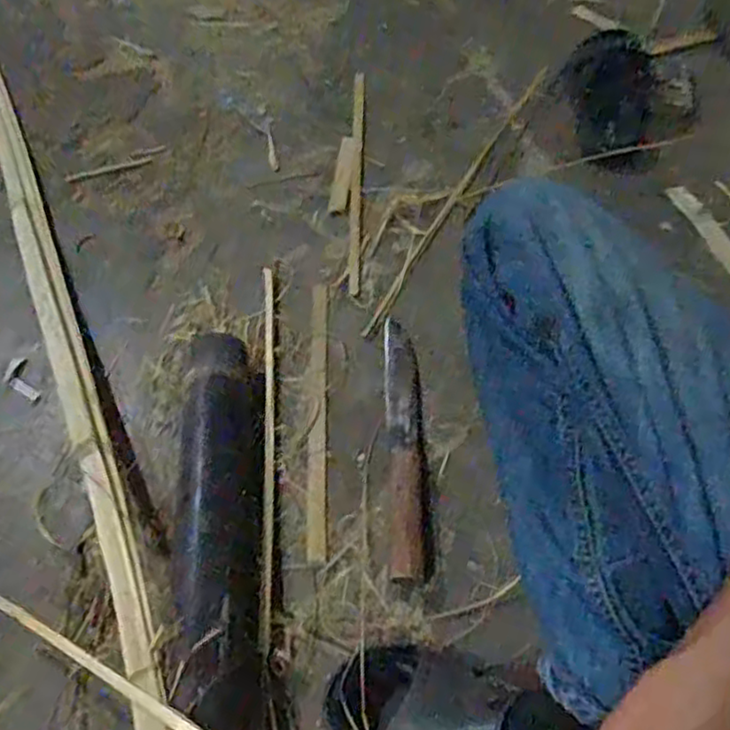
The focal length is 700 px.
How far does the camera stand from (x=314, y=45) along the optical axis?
114.0 centimetres

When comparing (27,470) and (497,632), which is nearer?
(497,632)

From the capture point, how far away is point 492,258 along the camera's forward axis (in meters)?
0.513

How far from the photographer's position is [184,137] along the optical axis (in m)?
1.024

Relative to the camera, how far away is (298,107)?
3.732 ft

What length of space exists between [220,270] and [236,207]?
0.101 metres

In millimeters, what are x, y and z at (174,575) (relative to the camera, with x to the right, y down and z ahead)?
(-162, 180, 596)

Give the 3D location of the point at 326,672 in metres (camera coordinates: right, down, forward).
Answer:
(-0.034, 0.274, 0.621)

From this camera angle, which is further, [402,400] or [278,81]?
[278,81]

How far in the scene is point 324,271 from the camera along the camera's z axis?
87.5 cm

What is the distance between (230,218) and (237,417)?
330mm

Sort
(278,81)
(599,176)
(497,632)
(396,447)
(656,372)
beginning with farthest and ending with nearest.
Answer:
(278,81)
(599,176)
(396,447)
(497,632)
(656,372)

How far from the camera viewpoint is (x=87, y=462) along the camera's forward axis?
68.2 centimetres

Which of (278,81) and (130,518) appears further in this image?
(278,81)

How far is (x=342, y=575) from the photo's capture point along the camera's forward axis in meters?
0.671

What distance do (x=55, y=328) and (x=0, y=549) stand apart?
0.253 m

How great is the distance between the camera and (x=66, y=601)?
671 mm

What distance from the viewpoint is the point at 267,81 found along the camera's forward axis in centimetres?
112.0

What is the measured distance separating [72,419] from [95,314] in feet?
0.637

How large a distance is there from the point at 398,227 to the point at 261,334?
0.774 feet

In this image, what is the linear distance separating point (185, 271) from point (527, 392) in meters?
0.538

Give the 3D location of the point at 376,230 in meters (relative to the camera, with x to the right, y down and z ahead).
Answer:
(0.015, -0.174, 0.903)

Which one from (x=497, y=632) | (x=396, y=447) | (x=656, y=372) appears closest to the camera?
(x=656, y=372)
